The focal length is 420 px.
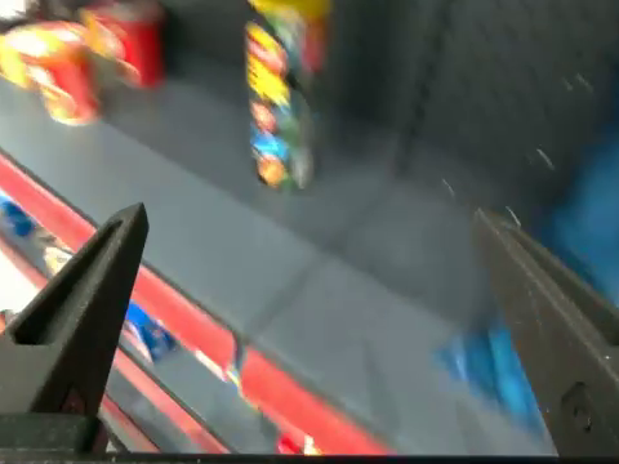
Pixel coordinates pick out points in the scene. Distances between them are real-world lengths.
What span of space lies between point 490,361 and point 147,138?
440 millimetres

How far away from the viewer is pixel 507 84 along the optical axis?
0.36 meters

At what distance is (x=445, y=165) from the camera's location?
445 millimetres

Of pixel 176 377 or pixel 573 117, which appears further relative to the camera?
pixel 176 377

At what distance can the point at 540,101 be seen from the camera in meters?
0.35

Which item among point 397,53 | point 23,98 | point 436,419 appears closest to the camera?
point 436,419

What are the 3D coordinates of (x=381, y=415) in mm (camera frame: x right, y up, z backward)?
(52, -133, -309)

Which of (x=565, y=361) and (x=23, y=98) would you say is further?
(x=23, y=98)

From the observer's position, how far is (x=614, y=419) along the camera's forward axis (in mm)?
73

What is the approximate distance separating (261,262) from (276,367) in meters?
0.10

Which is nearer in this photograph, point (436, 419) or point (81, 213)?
point (436, 419)

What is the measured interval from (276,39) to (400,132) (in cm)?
17.9

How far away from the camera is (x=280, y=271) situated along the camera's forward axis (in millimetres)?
390

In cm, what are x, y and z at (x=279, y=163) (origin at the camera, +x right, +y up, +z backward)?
(-3.0, 6.9, -42.2)

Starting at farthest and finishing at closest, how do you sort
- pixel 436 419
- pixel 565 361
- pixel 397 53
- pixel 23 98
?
pixel 23 98 > pixel 397 53 > pixel 436 419 > pixel 565 361

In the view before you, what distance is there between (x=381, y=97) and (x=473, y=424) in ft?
1.02

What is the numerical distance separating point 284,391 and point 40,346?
28.4 centimetres

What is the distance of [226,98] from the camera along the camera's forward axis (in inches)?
22.53

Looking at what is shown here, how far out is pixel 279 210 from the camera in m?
0.44

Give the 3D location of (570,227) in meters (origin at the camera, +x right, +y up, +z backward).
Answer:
(0.155, 0.003, -0.259)

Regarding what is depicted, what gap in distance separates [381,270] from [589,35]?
234mm

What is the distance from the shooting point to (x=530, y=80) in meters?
0.35

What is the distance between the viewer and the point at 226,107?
0.56 m
